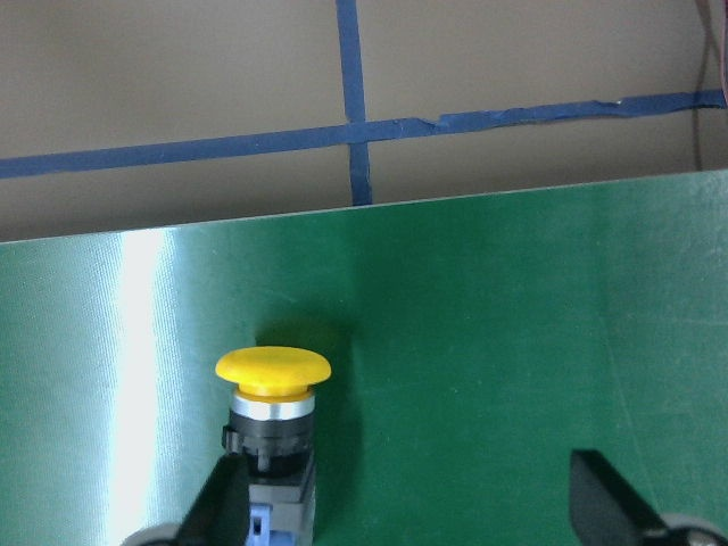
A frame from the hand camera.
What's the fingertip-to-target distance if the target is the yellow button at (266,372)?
2.2 in.
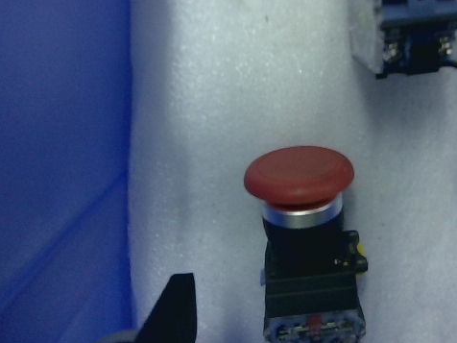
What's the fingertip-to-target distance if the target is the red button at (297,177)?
1.7 in.
